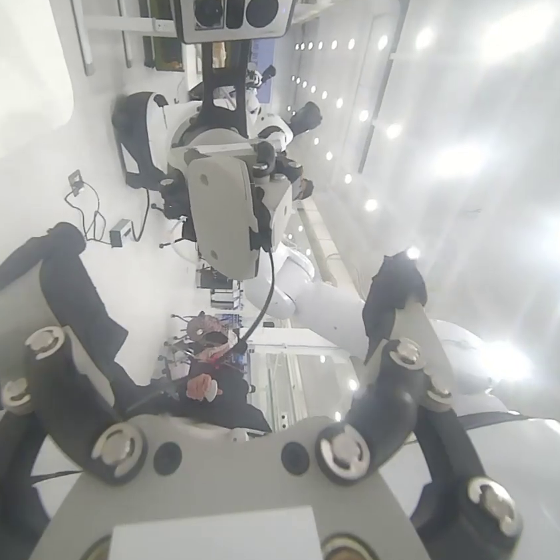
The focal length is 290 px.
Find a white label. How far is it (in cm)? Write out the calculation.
Position in the image: (265, 555)
Edges: (109, 553), (320, 553)
Apparent size = 320 - 109 = 211 px
True size ≈ 3.5 cm
Depth = focal length * true size / apparent size = 290 * 3.5 / 211 = 4.8 cm
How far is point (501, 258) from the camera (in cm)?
374.2
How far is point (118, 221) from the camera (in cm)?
222.1
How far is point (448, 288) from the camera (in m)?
4.469
